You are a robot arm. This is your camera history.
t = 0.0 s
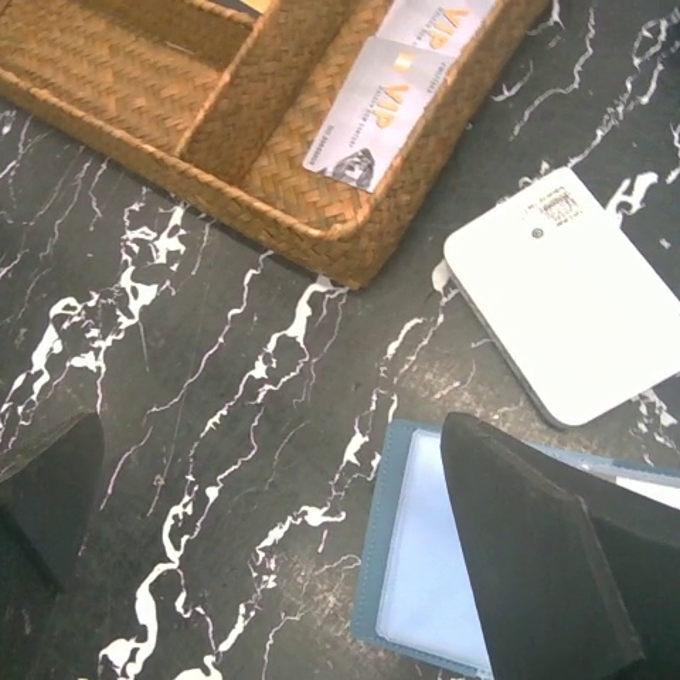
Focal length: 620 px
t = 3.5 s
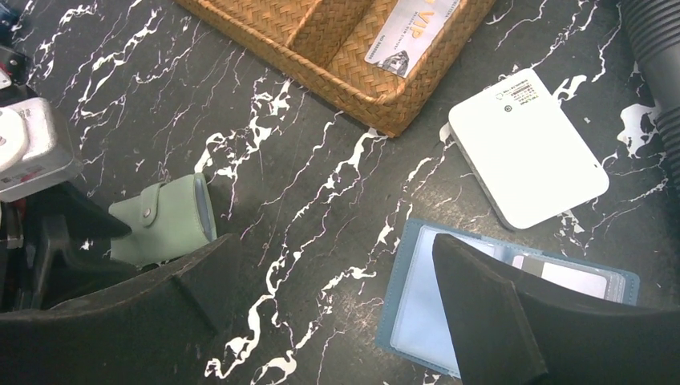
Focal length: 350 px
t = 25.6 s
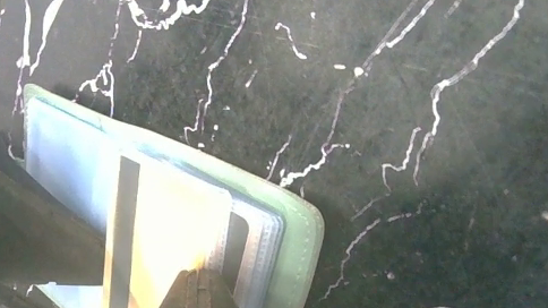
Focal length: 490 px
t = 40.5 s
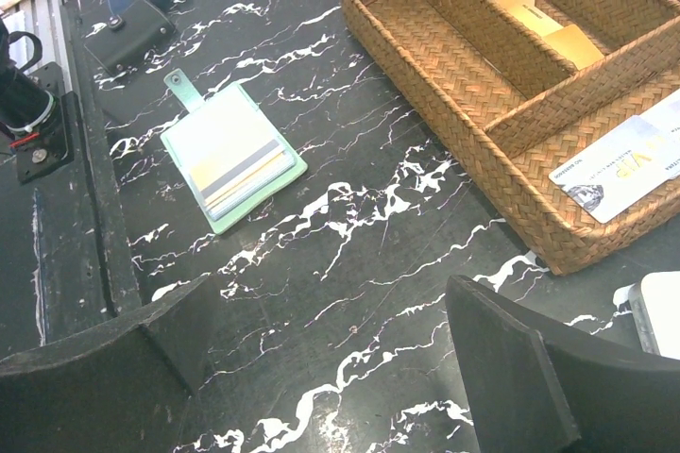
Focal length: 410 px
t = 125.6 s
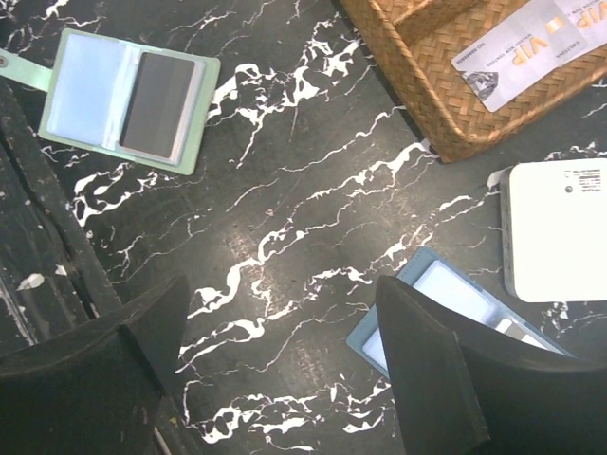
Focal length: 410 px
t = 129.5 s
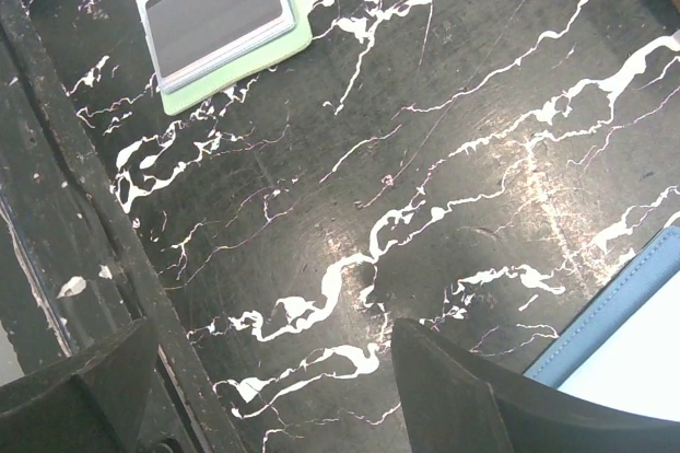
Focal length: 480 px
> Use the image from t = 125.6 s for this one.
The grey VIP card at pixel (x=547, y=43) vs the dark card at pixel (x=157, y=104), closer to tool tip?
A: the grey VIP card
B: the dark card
B: the dark card
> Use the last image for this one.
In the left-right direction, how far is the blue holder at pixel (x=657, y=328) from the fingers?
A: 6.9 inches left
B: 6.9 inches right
B: 6.9 inches right
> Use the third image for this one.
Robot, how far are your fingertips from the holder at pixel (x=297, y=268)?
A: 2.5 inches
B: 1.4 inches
B: 1.4 inches
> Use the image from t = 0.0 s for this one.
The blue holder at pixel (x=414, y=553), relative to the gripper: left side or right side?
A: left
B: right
B: right
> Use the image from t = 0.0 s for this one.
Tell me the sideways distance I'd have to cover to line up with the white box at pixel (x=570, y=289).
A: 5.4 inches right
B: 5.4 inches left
A: 5.4 inches right
